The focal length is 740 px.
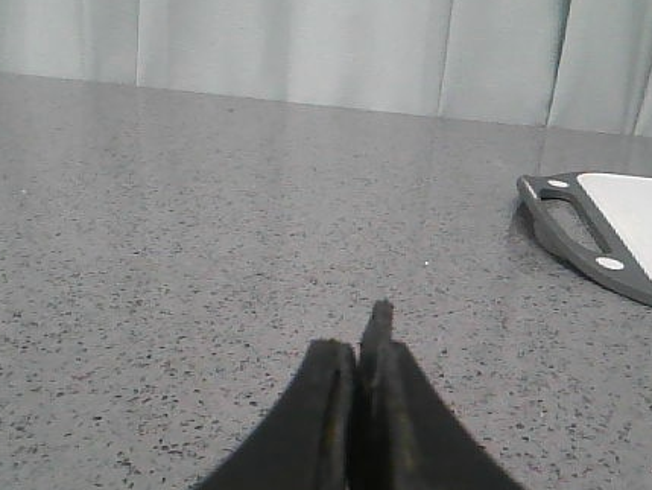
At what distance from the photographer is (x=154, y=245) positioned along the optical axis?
16.21 inches

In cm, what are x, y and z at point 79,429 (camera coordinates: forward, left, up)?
(26.5, 8.4, -6.3)

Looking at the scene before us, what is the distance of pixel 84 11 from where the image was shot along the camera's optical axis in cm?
75.7

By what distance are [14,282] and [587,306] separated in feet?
0.926

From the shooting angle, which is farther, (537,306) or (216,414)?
(537,306)

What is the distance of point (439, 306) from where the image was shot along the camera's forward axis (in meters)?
0.368

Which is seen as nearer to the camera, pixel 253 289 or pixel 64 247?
pixel 253 289

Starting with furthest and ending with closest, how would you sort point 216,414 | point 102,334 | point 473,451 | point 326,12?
point 326,12, point 102,334, point 216,414, point 473,451

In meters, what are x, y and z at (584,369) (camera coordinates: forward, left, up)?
(0.323, -0.113, -0.054)

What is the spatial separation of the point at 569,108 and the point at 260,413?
59.5 cm

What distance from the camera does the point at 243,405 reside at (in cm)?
28.2

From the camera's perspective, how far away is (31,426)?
0.264 meters

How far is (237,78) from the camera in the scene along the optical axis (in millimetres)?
775

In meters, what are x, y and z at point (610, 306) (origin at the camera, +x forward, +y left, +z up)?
(0.382, -0.148, -0.032)

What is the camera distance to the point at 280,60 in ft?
2.510

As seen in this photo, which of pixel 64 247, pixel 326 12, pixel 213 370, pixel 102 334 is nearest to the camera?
pixel 213 370

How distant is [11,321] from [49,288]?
0.033m

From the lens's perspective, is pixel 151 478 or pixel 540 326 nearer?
pixel 151 478

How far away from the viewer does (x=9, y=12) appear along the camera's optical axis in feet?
2.503

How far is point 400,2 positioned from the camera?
2.410 feet

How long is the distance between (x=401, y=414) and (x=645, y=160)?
0.656 m

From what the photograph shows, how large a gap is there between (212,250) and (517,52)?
1.529 feet

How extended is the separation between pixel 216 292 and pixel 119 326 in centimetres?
5.2
